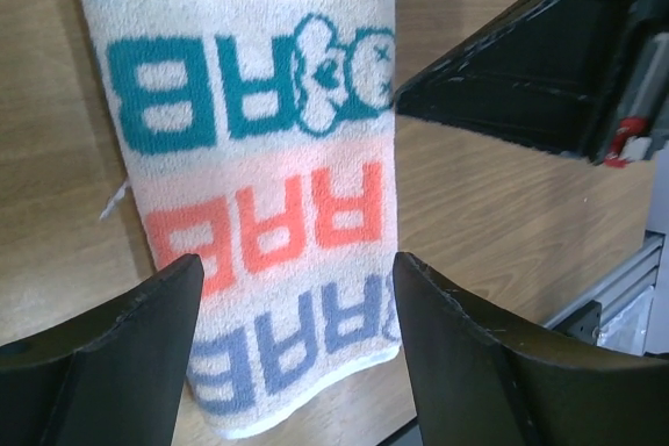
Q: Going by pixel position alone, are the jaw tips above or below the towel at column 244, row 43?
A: Below.
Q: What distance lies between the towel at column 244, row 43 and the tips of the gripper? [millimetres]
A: 87 mm.
